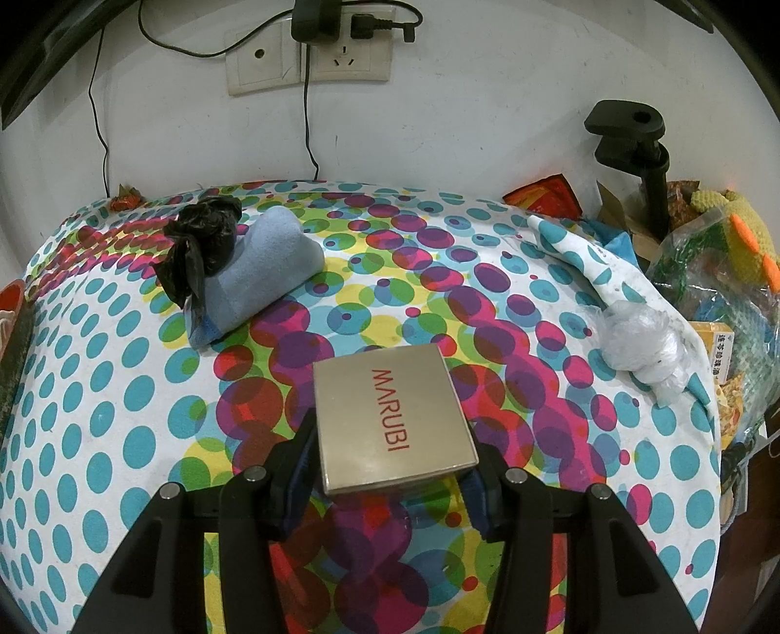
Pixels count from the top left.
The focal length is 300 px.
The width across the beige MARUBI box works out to 43 mm.
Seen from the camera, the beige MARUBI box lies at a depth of 84 mm.
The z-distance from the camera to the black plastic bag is 126 mm.
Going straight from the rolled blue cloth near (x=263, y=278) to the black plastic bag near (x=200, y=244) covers 41 mm.
